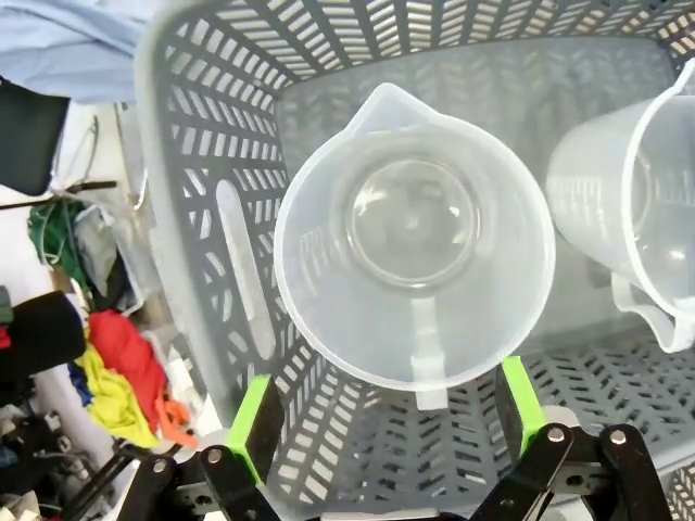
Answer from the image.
how much farther pixel <428, 452> is than pixel <457, 130>: 62 mm.
pixel <101, 309> camera range: 1176 mm.
pixel <518, 224> distance from lens: 149 mm.
pixel <50, 352> depth from viewpoint: 902 mm.
farther object (pixel <543, 289> | pixel <136, 243>): Pixel <136, 243>.
